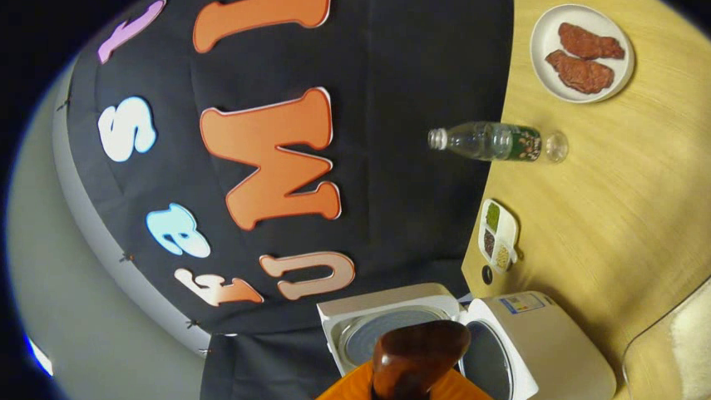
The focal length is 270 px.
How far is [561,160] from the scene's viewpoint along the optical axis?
33.2 centimetres

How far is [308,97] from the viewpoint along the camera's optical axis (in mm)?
524

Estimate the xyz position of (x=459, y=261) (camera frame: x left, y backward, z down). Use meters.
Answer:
(-0.363, -0.856, 0.241)

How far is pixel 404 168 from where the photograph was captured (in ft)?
2.09

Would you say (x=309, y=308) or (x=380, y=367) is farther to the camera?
(x=309, y=308)

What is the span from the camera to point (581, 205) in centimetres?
29.9

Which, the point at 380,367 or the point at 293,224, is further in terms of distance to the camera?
the point at 293,224

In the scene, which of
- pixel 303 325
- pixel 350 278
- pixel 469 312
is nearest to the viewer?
pixel 469 312

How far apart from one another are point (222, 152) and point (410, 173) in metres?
0.47

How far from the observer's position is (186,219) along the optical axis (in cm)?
68.8

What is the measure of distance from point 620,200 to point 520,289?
0.36m

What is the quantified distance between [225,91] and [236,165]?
20.7cm

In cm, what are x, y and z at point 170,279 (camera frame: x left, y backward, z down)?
(76.2, -83.5, 31.2)

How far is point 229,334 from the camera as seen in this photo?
1043mm

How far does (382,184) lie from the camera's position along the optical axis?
0.66 metres

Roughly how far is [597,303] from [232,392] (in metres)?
1.33

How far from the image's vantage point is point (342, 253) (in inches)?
31.62

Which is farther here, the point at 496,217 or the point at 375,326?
the point at 496,217

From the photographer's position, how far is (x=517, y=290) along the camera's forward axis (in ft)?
1.64

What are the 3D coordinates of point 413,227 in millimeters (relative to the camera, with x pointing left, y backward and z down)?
(-168, -754, 89)

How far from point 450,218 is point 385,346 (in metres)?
0.71

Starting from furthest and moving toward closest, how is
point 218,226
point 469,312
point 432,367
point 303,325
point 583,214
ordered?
point 303,325
point 218,226
point 469,312
point 583,214
point 432,367

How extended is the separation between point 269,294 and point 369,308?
0.70 m
